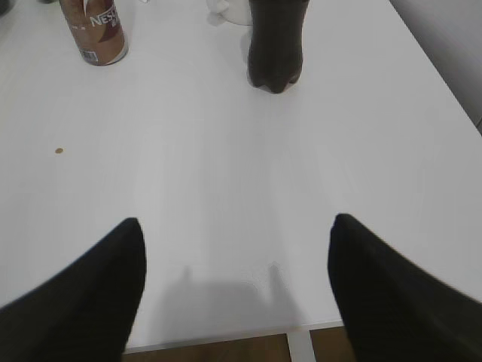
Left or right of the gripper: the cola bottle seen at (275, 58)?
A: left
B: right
B
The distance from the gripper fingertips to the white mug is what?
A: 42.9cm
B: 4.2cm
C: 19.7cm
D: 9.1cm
A
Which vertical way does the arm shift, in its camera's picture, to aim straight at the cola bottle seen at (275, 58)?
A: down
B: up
B
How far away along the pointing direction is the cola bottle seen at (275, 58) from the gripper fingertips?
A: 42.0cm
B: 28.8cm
B
